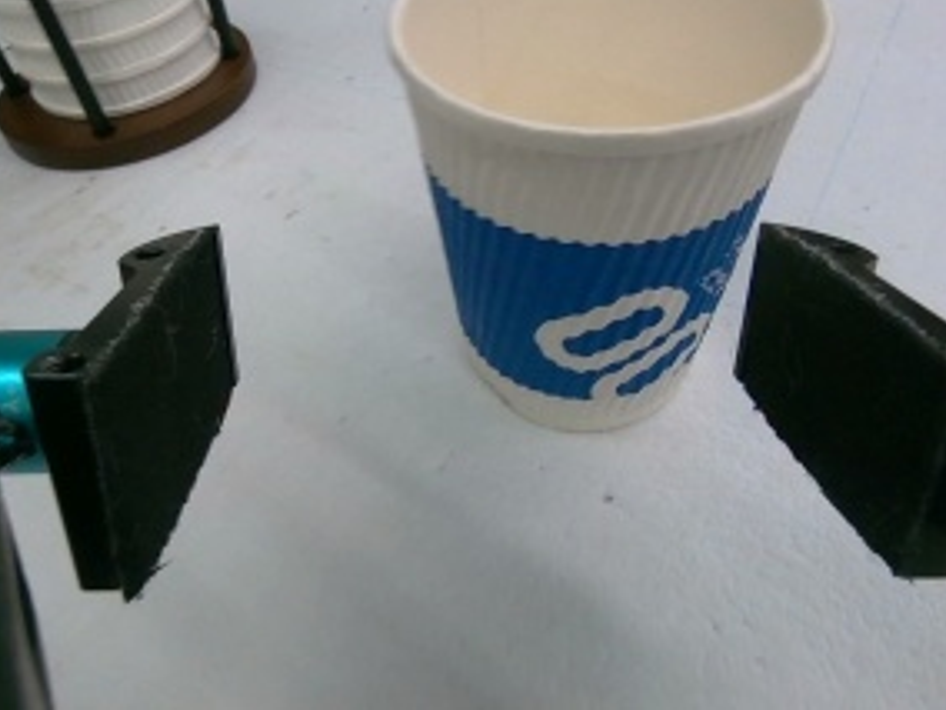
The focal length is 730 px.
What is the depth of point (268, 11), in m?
0.36
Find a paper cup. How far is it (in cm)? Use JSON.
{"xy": [607, 48], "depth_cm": 16.6}
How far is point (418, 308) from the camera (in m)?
0.21
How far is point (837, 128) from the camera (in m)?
0.25
